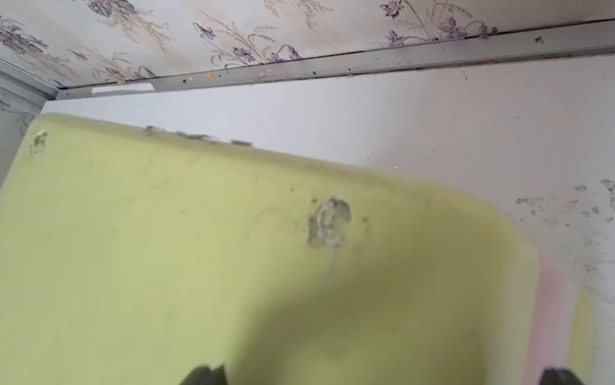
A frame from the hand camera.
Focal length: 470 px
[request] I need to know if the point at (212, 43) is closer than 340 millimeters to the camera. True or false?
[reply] False
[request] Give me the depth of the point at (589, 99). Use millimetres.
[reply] 293 millimeters
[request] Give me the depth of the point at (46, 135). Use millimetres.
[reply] 194 millimeters
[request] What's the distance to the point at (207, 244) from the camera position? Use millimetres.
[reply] 127 millimeters
